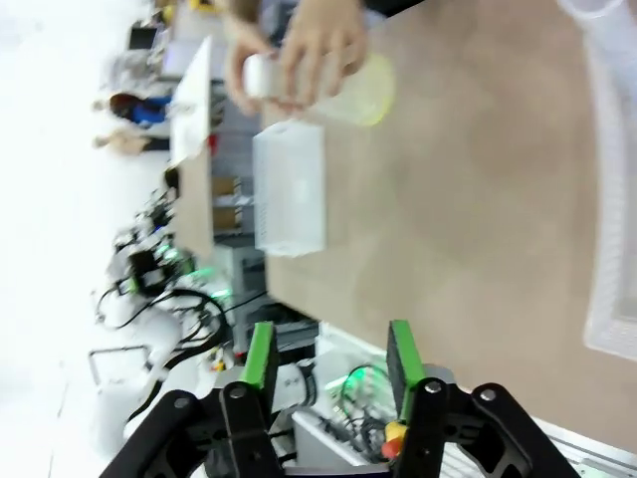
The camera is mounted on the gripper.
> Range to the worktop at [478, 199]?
Maybe 0.44 metres.
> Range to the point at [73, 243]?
Maybe 3.92 metres.
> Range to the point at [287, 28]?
Maybe 2.07 metres.
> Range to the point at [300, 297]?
Maybe 0.89 metres.
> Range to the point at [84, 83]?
Maybe 3.79 metres.
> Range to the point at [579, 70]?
Maybe 0.29 metres.
